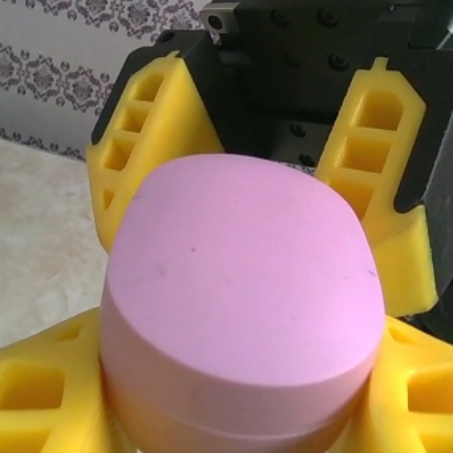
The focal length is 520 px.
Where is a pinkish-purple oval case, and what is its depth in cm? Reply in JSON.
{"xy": [245, 315], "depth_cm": 6.3}
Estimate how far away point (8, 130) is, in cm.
80.6
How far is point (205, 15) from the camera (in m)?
0.19
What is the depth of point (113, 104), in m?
0.17
